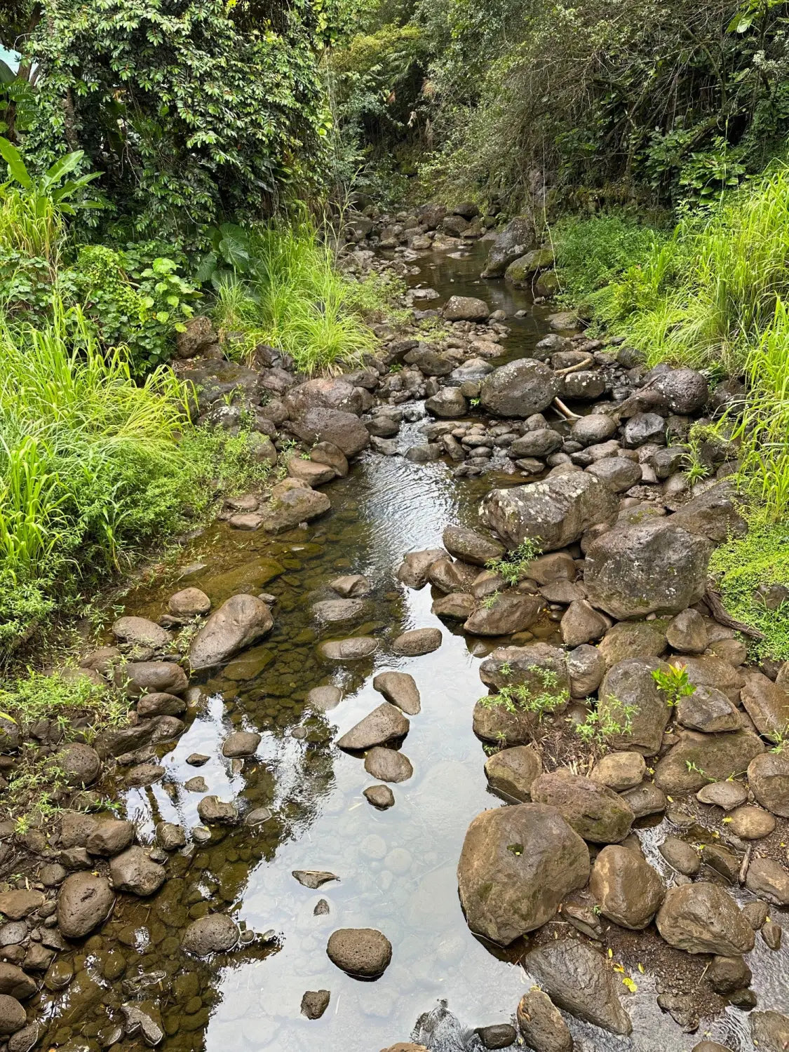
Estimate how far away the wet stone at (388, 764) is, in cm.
371.1
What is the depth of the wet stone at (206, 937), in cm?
293.2
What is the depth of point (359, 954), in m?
2.836
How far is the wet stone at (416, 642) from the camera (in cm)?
456.2
